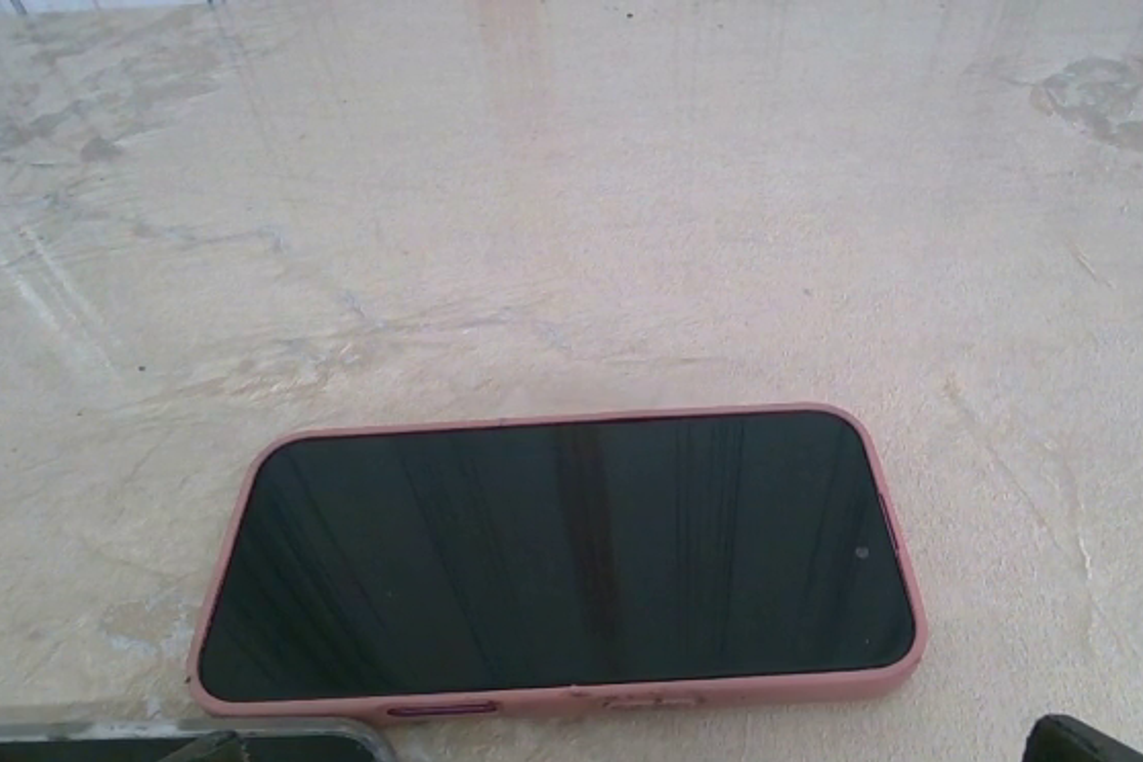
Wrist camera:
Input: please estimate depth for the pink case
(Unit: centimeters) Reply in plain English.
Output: It's about 17 cm away.
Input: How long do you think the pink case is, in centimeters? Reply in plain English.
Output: It measures roughly 15 cm.
